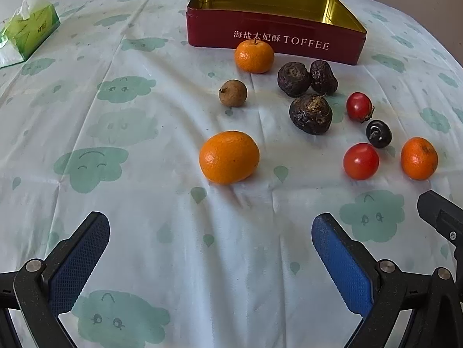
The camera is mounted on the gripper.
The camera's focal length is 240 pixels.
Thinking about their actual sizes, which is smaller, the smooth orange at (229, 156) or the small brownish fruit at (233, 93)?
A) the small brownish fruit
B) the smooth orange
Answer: A)
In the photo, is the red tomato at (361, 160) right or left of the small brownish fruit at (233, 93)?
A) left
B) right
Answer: B)
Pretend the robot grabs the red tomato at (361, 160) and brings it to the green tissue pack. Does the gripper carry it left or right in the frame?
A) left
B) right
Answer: A)
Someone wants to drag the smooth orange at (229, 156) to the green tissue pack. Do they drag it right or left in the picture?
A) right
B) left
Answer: B)
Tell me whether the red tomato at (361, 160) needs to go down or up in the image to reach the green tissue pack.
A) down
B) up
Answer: B)
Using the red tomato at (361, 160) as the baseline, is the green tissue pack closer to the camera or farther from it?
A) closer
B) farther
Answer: B)
